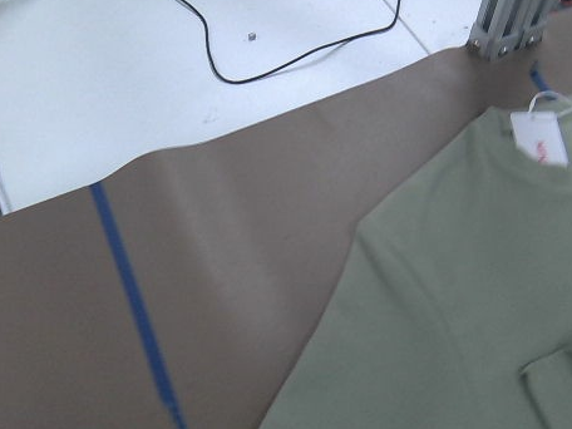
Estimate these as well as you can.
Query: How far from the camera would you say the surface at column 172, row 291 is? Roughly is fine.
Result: 0.43 m
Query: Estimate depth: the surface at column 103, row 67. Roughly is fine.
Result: 0.71 m
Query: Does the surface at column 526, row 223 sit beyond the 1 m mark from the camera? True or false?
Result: false
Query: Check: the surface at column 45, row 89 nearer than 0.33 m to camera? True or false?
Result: false
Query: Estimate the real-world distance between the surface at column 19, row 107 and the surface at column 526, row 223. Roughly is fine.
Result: 0.55 m
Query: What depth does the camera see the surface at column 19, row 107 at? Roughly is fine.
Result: 0.68 m
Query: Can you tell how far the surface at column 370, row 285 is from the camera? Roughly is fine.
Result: 0.43 m
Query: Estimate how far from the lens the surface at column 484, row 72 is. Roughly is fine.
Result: 0.55 m
